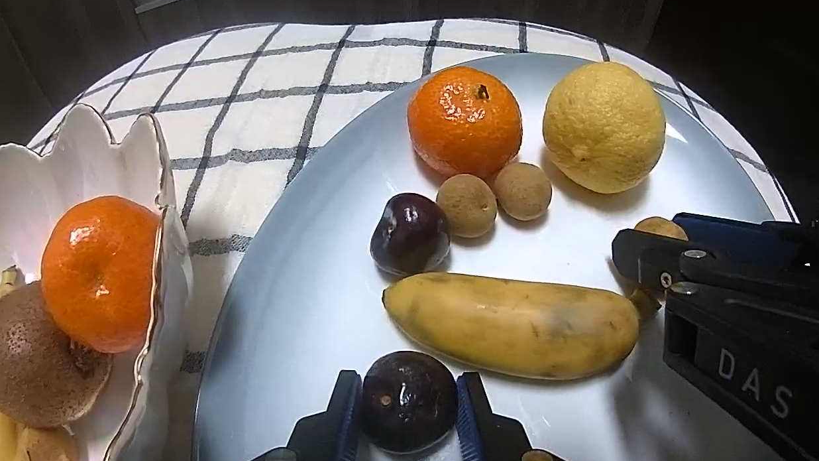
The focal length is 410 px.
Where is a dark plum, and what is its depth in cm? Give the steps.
Position in the image: (409, 243)
Edge pixels: (370, 243), (446, 224)
Size in pixels = sqrt((446 - 370)^2 + (243 - 224)^2) = 78 px
Actual size ≈ 2.7 cm
Distance from the camera = focal length * actual size / size in pixels = 410 * 2.7 / 78 = 14.2 cm
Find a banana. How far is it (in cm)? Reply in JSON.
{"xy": [513, 326], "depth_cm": 11.4}
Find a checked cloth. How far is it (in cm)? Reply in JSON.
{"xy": [254, 95], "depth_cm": 21.5}
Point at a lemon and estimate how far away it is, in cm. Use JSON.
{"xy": [604, 136], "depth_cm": 13.2}
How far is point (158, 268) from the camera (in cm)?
8.6
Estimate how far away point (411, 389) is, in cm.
10.9
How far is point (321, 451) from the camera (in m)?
0.082
